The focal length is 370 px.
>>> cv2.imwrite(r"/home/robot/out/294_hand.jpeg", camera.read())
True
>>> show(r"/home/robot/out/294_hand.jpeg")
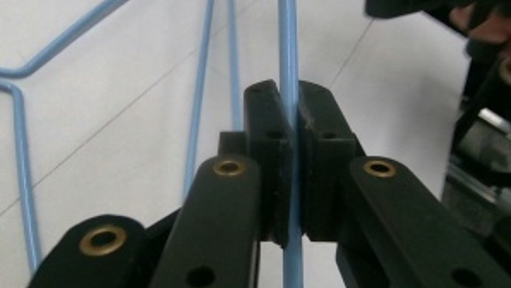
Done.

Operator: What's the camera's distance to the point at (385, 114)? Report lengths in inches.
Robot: 11.4
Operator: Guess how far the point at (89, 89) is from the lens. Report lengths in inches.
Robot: 8.4
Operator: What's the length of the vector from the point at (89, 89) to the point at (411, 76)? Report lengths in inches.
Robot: 10.3
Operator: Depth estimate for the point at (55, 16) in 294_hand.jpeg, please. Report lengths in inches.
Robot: 9.2
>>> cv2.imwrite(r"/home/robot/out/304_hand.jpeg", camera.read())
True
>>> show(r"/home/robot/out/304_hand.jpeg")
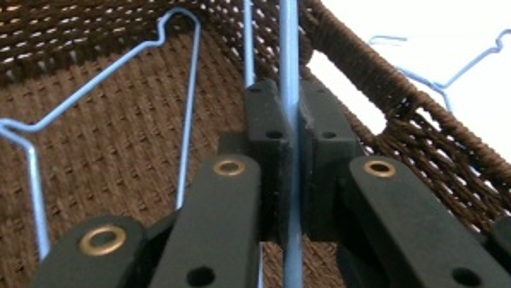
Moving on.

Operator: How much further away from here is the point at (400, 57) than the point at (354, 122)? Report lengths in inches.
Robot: 6.4
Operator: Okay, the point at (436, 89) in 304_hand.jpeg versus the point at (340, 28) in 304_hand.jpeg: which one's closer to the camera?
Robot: point at (340, 28) in 304_hand.jpeg
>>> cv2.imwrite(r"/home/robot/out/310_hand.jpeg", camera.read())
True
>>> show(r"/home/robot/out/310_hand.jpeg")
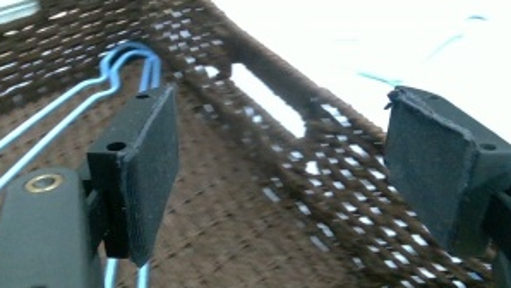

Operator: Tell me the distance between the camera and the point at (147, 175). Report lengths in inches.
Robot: 3.5
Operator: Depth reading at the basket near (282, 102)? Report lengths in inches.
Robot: 9.5
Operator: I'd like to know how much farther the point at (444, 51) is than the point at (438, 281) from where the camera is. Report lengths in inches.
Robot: 9.9
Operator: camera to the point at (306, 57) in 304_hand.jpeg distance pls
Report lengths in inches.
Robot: 11.1
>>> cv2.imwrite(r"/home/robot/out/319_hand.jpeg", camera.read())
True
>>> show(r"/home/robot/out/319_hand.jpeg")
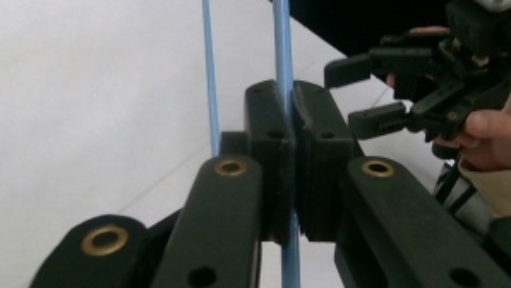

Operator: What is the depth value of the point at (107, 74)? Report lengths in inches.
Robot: 13.3
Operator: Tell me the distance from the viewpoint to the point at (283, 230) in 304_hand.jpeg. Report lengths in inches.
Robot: 3.7
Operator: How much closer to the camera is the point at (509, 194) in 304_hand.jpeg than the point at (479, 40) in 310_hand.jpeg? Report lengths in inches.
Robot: 10.8
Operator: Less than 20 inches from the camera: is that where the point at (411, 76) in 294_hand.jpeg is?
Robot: yes
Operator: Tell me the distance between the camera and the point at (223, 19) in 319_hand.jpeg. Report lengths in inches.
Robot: 18.3
